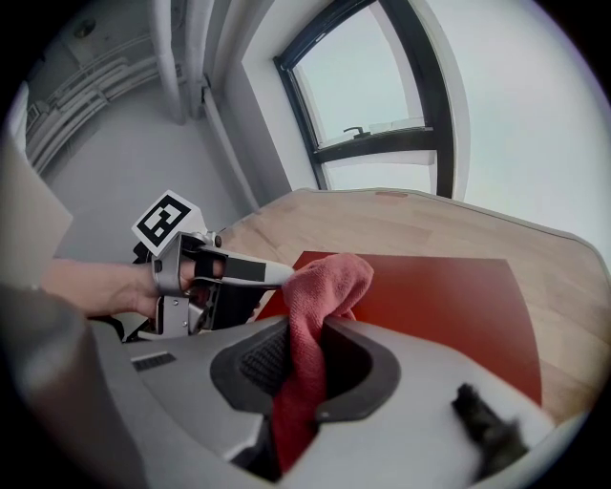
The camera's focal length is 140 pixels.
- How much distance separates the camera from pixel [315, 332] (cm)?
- About 8.7 cm.
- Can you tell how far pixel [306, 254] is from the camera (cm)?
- About 20.2 cm.
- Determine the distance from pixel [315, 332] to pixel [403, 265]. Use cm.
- About 10.9 cm.
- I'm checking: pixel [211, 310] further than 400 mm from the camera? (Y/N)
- N.
